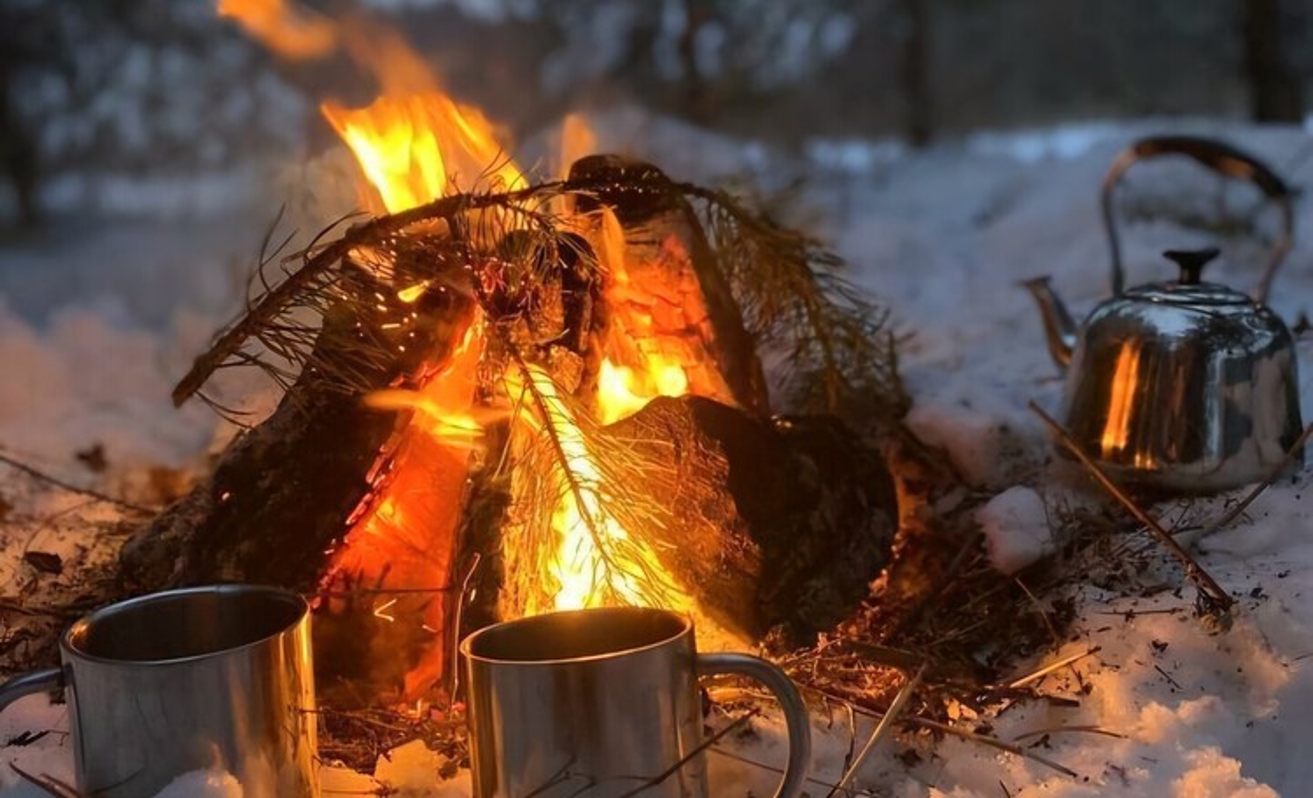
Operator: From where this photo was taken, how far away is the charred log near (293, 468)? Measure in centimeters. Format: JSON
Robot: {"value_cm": 86.6}
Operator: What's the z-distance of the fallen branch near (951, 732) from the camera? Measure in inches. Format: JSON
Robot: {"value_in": 29.5}
